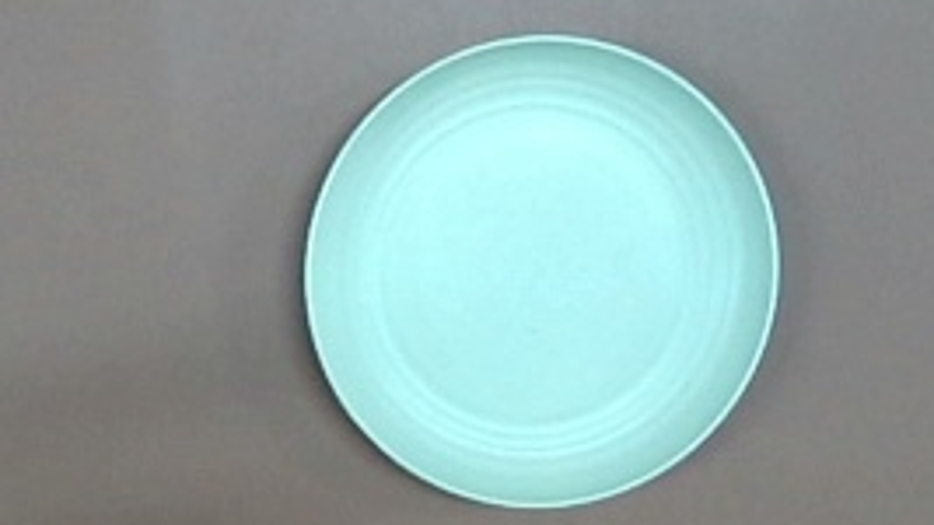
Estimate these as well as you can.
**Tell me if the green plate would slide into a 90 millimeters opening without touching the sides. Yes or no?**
No.

